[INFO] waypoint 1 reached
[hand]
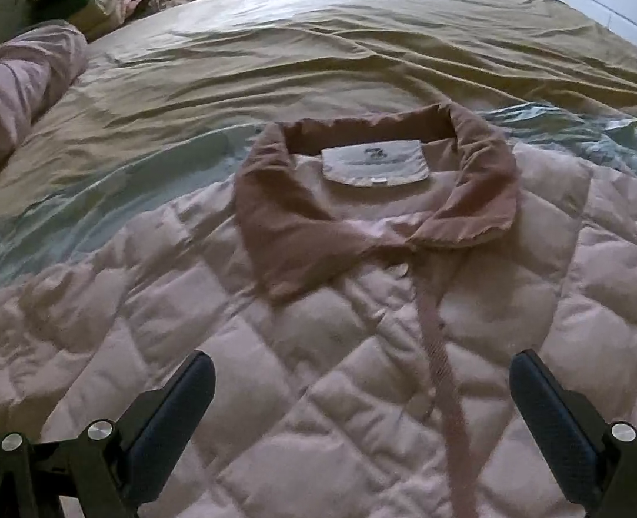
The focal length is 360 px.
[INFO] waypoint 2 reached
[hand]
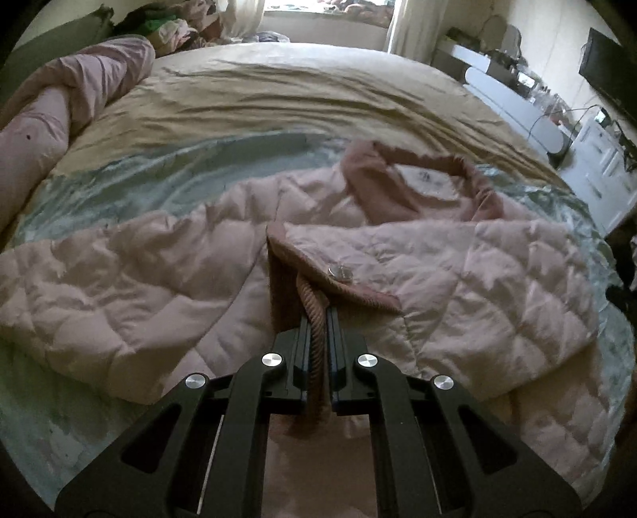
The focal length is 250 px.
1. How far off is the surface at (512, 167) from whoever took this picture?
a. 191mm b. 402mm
b.
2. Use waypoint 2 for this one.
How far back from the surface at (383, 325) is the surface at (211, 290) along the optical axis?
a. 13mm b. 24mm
b.
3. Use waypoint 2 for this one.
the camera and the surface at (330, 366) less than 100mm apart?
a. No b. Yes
b.
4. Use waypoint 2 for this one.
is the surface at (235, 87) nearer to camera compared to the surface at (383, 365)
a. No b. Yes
a.
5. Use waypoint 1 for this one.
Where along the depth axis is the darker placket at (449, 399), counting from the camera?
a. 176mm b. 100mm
a.
